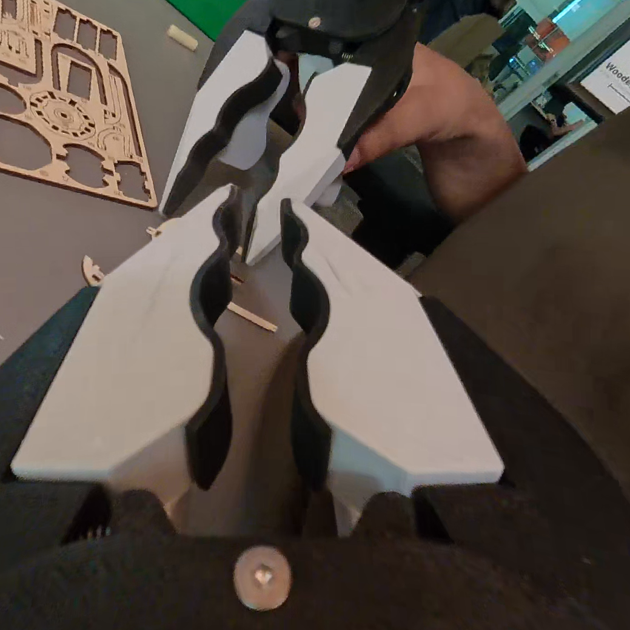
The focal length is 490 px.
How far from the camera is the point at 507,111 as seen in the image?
3635mm

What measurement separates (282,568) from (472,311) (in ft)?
0.772

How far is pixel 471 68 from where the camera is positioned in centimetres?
402.0

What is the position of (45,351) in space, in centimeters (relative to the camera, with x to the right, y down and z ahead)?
(-4.5, 0.6, 7.9)

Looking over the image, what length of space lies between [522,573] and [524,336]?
0.659 ft

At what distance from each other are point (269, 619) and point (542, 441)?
44 millimetres

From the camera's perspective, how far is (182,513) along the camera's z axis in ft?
0.598

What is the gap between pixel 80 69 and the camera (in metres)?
0.265

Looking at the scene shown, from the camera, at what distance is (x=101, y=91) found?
0.875 ft

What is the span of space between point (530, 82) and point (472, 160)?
3.997m

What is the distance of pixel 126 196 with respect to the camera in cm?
24.1

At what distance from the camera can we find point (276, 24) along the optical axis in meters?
0.227

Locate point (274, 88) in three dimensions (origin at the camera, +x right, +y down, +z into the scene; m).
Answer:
(-0.021, -0.117, 0.233)

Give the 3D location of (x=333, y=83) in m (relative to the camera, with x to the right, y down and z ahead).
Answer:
(0.008, -0.106, 0.210)

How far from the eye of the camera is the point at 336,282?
99 millimetres

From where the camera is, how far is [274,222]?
21.3 centimetres
